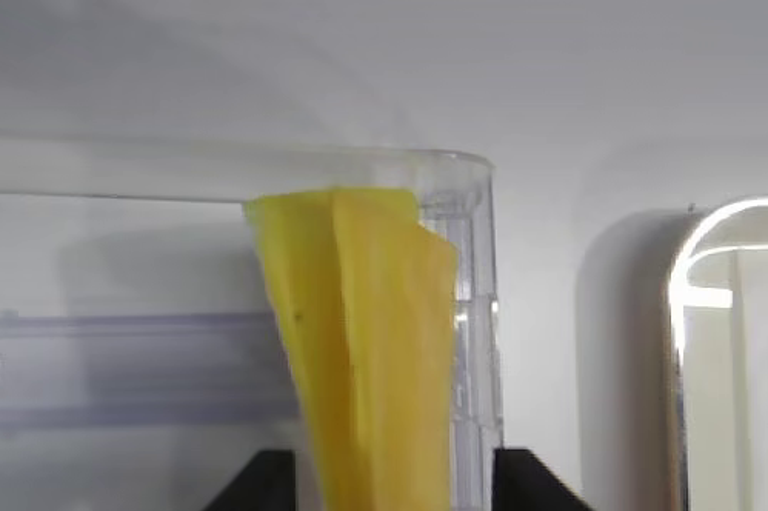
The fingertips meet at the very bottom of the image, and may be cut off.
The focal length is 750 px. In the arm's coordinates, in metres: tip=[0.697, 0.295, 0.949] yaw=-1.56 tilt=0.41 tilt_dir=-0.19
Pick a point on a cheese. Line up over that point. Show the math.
Cheese: pixel (359, 373)
Going straight down, the gripper lands at: (377, 466)
Offset right in the picture ~ -0.004 m
Offset up in the picture ~ 0.019 m
Picture right, in the arm's axes = (cos(yaw), sin(yaw)) = (cos(-1.56), sin(-1.56)) = (0.011, -1.000)
Picture up, in the arm's axes = (-sin(yaw), cos(yaw)) = (1.000, 0.011)
Move = offset right * picture right + offset up * picture up = -0.004 * (0.011, -1.000) + 0.019 * (1.000, 0.011) = (0.019, 0.004) m
Target = tip + move = (0.697, 0.295) + (0.019, 0.004) = (0.716, 0.299) m
Distance to move = sqrt(0.019**2 + 0.004**2) = 0.019 m
Already lined up (within 0.02 m)? 0.019 < 0.02, so yes
